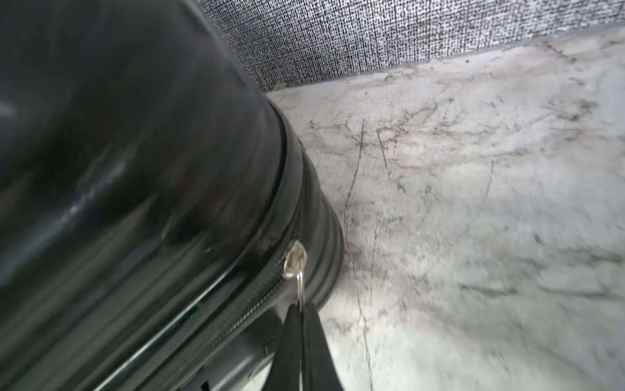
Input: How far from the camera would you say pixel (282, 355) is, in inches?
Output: Maybe 2.7 inches.
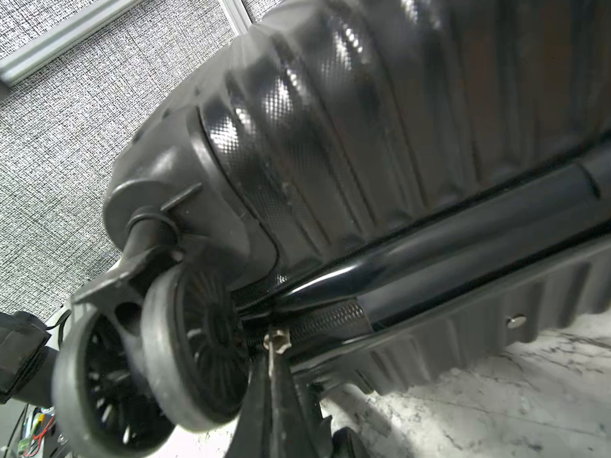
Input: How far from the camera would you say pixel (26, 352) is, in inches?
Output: Maybe 11.5 inches.
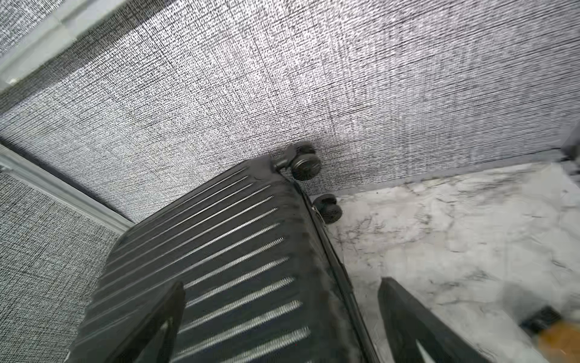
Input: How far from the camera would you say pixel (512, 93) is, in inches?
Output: Maybe 11.9 inches.
